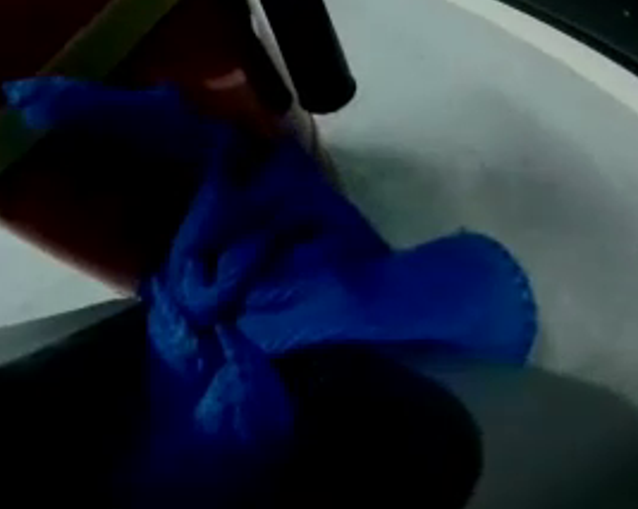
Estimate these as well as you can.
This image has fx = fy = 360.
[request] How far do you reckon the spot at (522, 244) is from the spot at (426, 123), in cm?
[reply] About 8.5 centimeters.
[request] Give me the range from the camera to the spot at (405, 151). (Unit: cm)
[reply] About 20.1 centimeters.
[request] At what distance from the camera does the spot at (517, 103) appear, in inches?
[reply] About 7.5 inches.
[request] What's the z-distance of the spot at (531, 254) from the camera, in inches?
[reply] About 6.5 inches.
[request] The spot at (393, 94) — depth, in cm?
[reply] About 21.7 centimeters.
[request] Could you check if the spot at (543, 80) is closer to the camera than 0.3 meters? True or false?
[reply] True.
